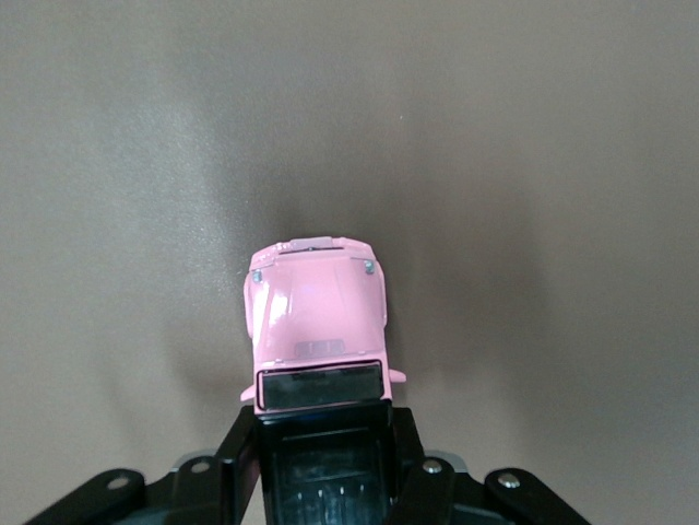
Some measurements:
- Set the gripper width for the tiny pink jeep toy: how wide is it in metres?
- Measured across, the tiny pink jeep toy comes to 0.049 metres.
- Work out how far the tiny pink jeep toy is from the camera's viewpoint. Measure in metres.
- The estimated depth of the tiny pink jeep toy from the camera is 0.145 metres.
